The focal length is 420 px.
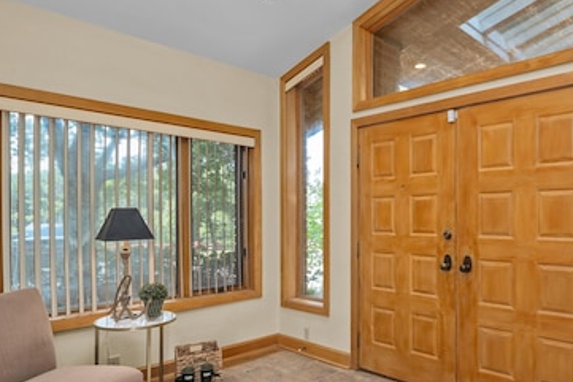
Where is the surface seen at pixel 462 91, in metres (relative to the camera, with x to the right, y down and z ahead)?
(1.23, -0.69, 2.76)

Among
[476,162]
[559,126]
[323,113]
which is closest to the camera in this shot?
[559,126]

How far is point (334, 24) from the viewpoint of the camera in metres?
3.63

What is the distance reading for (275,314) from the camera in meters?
4.22

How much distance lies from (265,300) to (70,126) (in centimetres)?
215

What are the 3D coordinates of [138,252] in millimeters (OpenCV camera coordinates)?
(-1101, 499, 3575)

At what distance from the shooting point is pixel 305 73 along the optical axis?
4115mm

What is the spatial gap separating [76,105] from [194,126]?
842 millimetres

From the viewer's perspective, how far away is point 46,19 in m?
3.24

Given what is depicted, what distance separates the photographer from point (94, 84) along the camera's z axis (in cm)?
339

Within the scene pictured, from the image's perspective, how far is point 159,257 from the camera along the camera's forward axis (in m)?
3.65

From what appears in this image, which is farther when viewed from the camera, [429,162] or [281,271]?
[281,271]

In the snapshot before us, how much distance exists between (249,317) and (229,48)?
2.42 meters

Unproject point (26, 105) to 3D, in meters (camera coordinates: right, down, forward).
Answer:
(-1.60, -0.53, 3.12)

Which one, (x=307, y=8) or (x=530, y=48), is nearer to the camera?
(x=530, y=48)

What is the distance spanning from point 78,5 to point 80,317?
211cm

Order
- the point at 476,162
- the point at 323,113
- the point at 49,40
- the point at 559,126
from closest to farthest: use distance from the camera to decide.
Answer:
the point at 559,126 < the point at 476,162 < the point at 49,40 < the point at 323,113

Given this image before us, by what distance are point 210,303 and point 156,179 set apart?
1.14 metres

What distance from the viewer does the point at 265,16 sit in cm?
344

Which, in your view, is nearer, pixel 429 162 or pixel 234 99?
pixel 429 162

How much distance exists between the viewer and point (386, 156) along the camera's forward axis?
328 centimetres

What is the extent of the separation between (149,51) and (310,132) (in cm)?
147

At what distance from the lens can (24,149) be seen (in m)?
3.16
